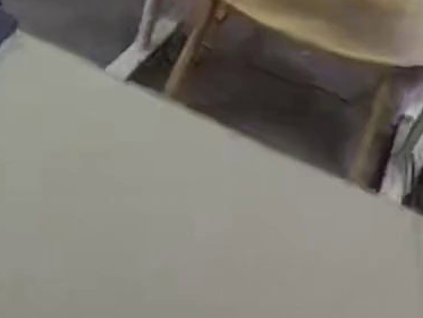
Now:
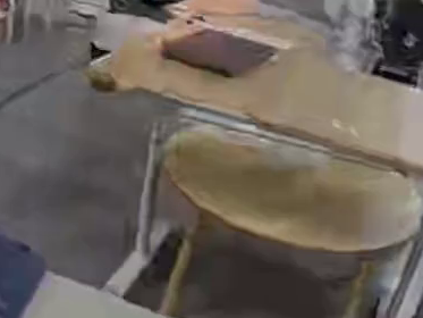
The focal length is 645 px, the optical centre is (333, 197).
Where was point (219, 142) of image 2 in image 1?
out of view
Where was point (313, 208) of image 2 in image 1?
[338, 13]
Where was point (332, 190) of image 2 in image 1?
out of view
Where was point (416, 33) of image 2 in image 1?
out of view
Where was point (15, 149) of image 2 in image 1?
out of view
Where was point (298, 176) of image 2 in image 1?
out of view
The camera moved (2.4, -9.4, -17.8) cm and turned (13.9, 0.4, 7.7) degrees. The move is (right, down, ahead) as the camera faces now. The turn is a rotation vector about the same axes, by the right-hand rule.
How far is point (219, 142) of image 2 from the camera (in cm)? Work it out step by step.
Match in image 1: out of view, so can't triangulate
Depth by eye ≈ 194.2 cm
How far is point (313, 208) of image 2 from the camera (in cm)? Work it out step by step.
Match in image 1: (338, 13)
Lens distortion: too large to triangulate
Depth by eye ≈ 172.5 cm
